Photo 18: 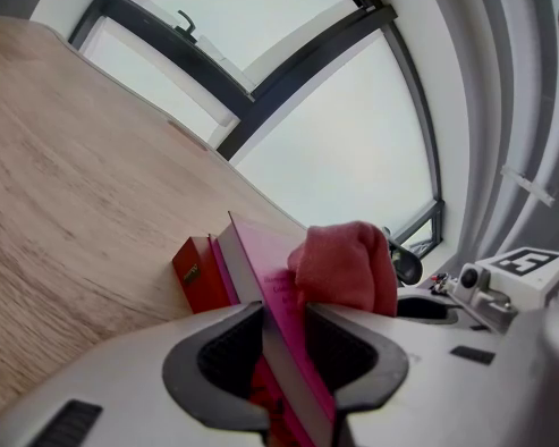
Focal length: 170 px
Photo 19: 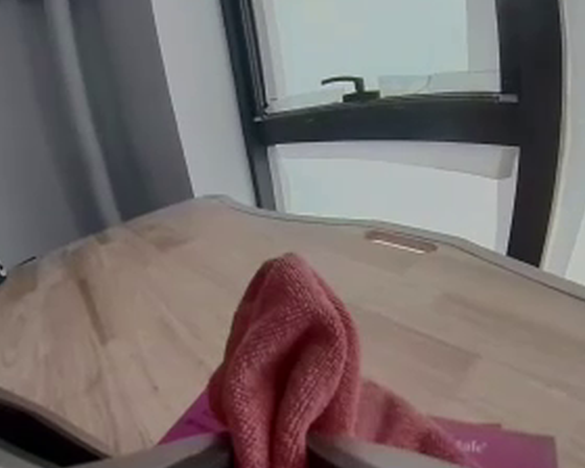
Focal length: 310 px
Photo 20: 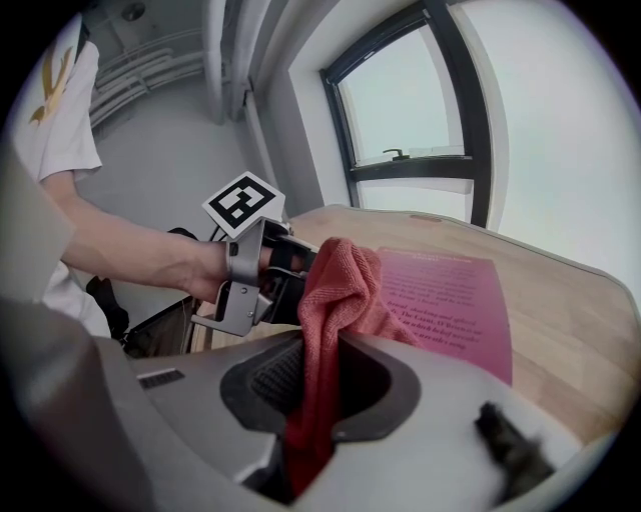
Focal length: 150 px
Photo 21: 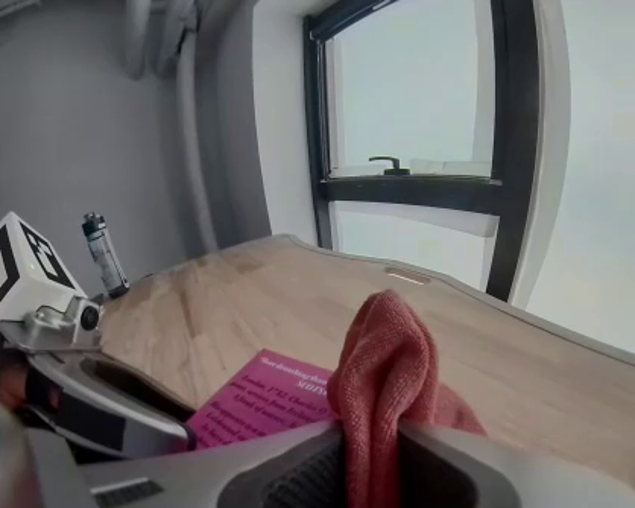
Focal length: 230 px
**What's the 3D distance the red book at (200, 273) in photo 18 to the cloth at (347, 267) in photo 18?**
The 3D distance between the red book at (200, 273) in photo 18 and the cloth at (347, 267) in photo 18 comes to 3.9 inches.

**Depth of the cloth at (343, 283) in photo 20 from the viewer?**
The cloth at (343, 283) in photo 20 sits 3.8 inches from the camera.

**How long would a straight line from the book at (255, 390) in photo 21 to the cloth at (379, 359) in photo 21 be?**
The distance separating the book at (255, 390) in photo 21 and the cloth at (379, 359) in photo 21 is roughly 4.0 inches.

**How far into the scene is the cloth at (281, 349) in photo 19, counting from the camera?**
The camera depth at the cloth at (281, 349) in photo 19 is 3.7 inches.

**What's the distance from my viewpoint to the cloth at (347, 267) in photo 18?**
The distance between the lens and the cloth at (347, 267) in photo 18 is 3.7 inches.

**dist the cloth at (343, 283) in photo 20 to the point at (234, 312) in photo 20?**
The 3D distance between the cloth at (343, 283) in photo 20 and the point at (234, 312) in photo 20 comes to 4.1 inches.

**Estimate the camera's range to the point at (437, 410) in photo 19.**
The camera sees the point at (437, 410) in photo 19 at a depth of 7.1 inches.

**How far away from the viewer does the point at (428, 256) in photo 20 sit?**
In camera coordinates, the point at (428, 256) in photo 20 has a depth of 6.9 inches.

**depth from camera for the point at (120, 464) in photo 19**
Measured from the camera, the point at (120, 464) in photo 19 is 2.3 inches away.

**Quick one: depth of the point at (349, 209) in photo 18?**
The camera is separated from the point at (349, 209) in photo 18 by 46.6 inches.

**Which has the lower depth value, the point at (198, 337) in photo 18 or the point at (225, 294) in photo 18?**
Out of the point at (198, 337) in photo 18 and the point at (225, 294) in photo 18, closest to the camera is the point at (198, 337) in photo 18.

